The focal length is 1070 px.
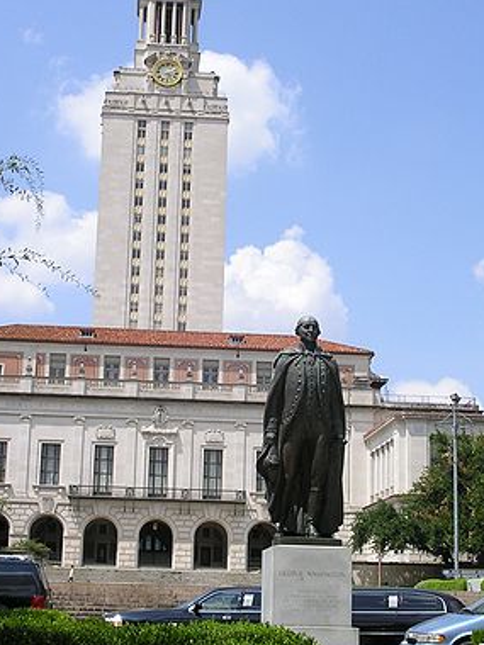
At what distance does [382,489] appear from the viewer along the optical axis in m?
68.7

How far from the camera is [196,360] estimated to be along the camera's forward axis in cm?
7668

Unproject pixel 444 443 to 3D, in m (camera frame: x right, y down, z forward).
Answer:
(11.41, 6.87, 60.45)

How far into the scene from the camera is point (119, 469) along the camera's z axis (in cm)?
7060

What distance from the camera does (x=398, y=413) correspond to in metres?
68.0

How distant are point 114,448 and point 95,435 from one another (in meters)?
1.54

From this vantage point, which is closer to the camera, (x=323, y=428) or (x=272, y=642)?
(x=272, y=642)

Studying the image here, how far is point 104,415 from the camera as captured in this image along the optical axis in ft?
233

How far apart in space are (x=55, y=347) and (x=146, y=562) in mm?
17014

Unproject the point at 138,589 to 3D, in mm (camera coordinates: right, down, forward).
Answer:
(-3993, 10313, 40977)

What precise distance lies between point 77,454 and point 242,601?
2017 inches

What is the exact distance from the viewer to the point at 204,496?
70.0 meters

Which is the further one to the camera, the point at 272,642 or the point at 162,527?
the point at 162,527

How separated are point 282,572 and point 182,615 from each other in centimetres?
810

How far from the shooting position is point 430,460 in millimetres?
62931

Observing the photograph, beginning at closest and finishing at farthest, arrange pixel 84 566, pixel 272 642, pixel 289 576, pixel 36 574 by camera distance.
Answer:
1. pixel 272 642
2. pixel 289 576
3. pixel 36 574
4. pixel 84 566

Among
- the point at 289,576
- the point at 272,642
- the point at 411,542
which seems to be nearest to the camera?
the point at 272,642

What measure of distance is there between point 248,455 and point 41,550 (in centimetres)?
1603

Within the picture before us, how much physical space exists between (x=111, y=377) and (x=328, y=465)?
6446 cm

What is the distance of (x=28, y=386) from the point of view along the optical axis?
70843 mm

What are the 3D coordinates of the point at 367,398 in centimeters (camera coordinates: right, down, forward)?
(864, 521, 7357)

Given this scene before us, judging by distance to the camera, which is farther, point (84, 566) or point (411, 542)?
point (84, 566)

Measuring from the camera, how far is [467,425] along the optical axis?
66.7m
